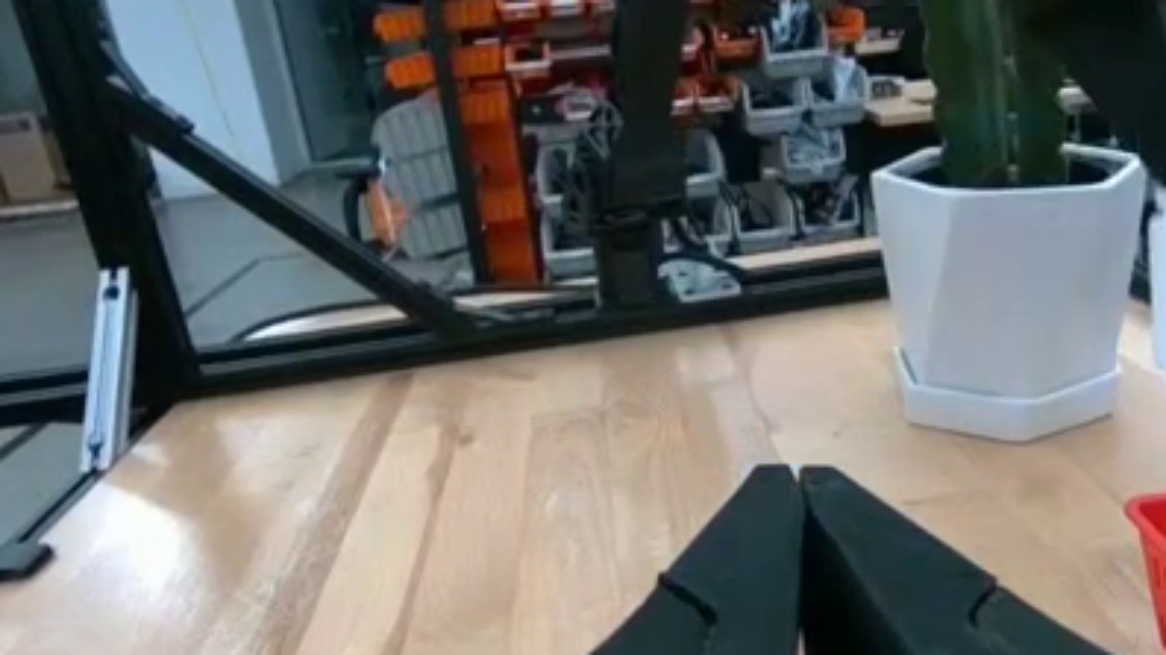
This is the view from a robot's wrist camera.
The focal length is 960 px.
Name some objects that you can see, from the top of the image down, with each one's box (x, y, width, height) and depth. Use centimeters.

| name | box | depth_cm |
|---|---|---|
| gray storage bin | [758, 12, 73, 67] | 231.7 |
| gray storage bin | [805, 56, 64, 73] | 236.0 |
| gray storage bin | [740, 79, 68, 59] | 234.7 |
| gray storage bin | [767, 126, 79, 59] | 240.3 |
| white plant pot | [872, 147, 273, 294] | 48.4 |
| gray storage bin | [725, 179, 74, 77] | 255.3 |

